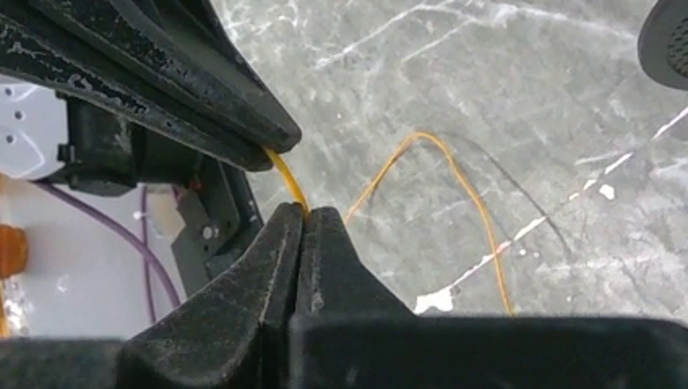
[INFO] estimated depth of the surface at (283, 10): 56.1 cm
[INFO] the surface at (4, 188) depth (from camera): 103.4 cm
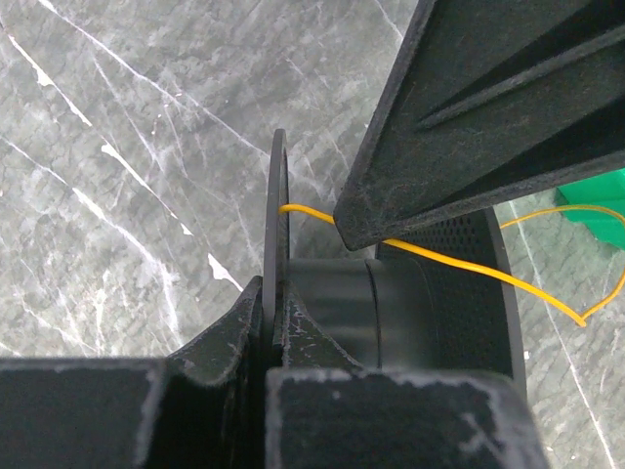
[INFO] estimated depth of the surface at (50, 238): 30.4 cm
[INFO] the surface at (478, 324) depth (from camera): 17.1 cm
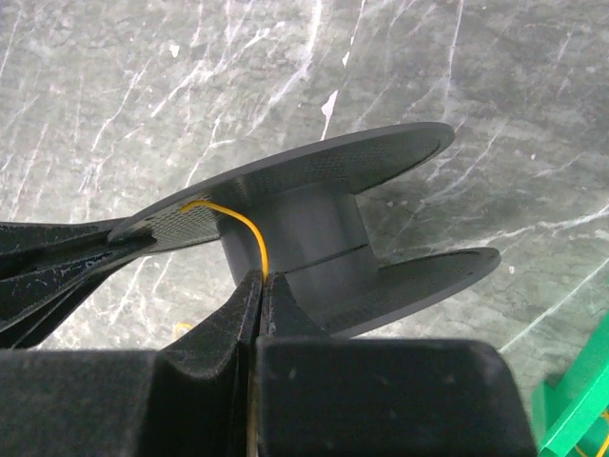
[INFO] estimated depth of the surface at (74, 346): 51.7 cm
[INFO] the surface at (289, 194) depth (from camera): 21.3 cm
